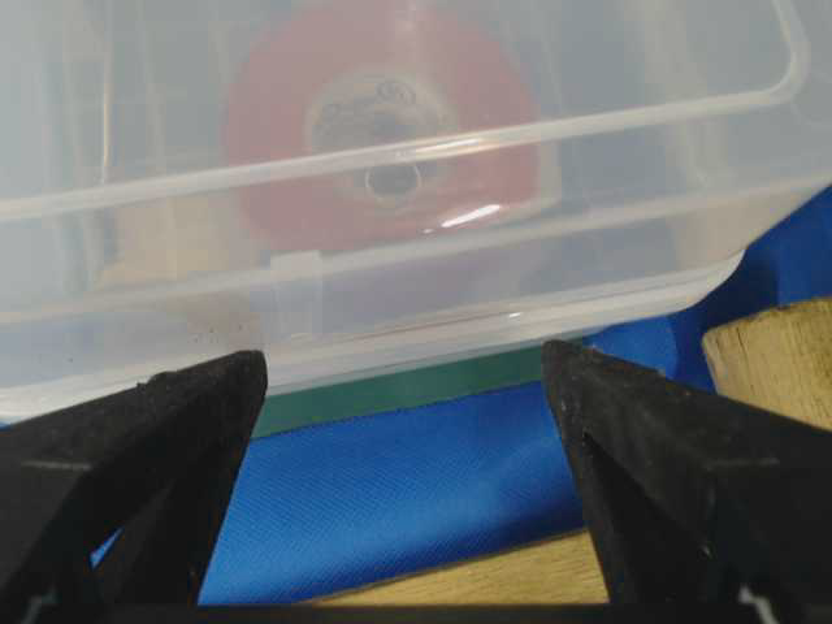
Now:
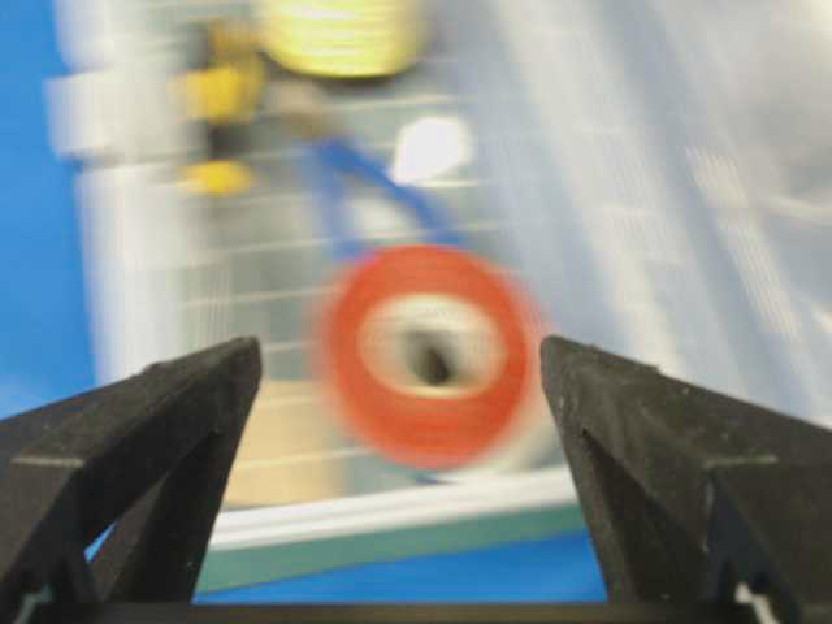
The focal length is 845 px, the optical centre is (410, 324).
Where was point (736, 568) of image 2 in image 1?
on the gripper
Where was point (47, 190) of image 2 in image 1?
out of view
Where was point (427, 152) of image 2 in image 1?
out of view
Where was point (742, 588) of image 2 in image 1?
on the gripper
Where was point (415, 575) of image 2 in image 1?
[391, 462]
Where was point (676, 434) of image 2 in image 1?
on the gripper
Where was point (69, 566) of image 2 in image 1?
on the gripper
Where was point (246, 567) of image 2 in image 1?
hidden
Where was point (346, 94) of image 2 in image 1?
out of view
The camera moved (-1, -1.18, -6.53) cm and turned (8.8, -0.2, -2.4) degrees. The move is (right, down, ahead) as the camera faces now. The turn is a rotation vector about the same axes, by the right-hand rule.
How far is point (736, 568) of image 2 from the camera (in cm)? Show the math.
Same point in image 1: it moves with the camera, so can't triangulate
Depth ≈ 8.3 cm
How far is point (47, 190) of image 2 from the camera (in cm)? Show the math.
Same point in image 1: out of view, so can't triangulate
Depth ≈ 39.2 cm
